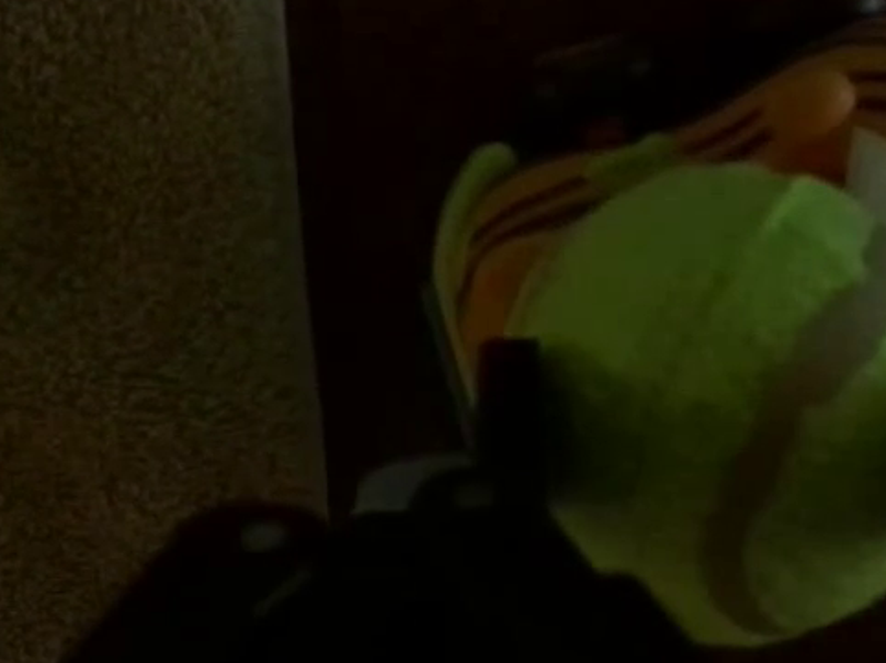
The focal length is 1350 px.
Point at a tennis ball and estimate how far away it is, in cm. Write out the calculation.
Pixel: (736, 318)
Opposite edges: (696, 166), (804, 630)
Span in the image = sqrt((804 - 696)^2 + (630 - 166)^2) = 476 px
Actual span: about 5.9 cm
Depth = focal length * actual span / span in the image = 1350 * 5.9 / 476 = 16.7 cm
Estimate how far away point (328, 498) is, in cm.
26.6
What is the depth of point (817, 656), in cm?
28.4
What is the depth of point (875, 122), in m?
0.213
